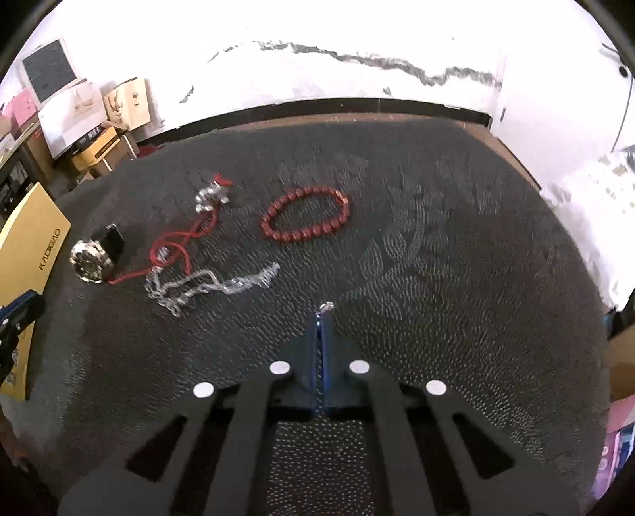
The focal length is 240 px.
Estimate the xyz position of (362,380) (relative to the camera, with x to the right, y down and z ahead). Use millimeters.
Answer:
(14, 39, 71)

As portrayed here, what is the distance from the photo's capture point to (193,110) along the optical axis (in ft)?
3.855

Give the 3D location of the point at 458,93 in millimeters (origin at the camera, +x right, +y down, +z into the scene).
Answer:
(871, -1045, 1065)

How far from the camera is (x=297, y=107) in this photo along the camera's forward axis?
1236mm

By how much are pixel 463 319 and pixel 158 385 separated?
207mm

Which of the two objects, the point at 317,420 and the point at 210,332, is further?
the point at 210,332

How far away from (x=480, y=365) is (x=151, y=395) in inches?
8.46

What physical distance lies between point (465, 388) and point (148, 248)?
0.275 metres

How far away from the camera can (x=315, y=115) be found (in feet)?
4.171

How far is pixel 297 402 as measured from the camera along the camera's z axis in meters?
0.066

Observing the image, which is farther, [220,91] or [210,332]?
[220,91]

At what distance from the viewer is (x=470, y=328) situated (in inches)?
5.09

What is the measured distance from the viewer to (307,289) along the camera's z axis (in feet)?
0.512

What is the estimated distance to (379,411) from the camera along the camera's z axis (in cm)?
5.7

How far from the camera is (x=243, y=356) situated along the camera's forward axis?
0.133m

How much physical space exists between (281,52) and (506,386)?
1.506m

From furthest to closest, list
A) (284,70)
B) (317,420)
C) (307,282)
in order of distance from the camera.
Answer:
(284,70)
(307,282)
(317,420)
